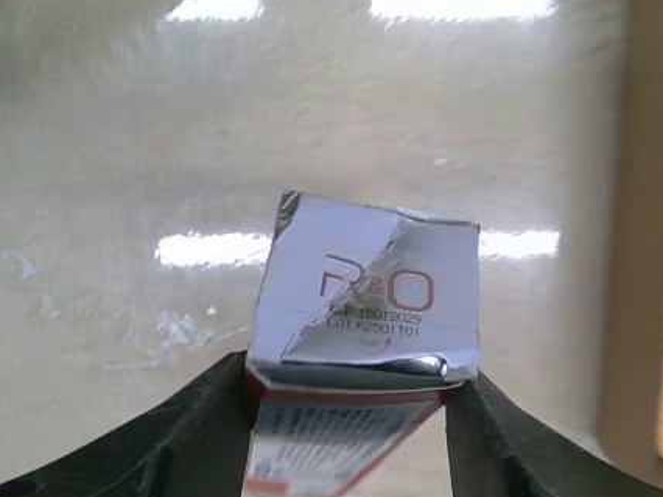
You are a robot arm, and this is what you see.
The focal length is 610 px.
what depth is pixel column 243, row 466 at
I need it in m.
Depth: 0.124 meters.
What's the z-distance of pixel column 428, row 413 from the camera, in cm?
Close to 13.1 centimeters.
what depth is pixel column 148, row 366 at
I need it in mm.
Estimated at 287 millimeters.
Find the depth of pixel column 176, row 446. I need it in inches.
It's roughly 3.5 inches from the lens.
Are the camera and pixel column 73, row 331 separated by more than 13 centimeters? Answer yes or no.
yes
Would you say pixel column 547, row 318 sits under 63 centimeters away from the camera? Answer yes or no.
yes
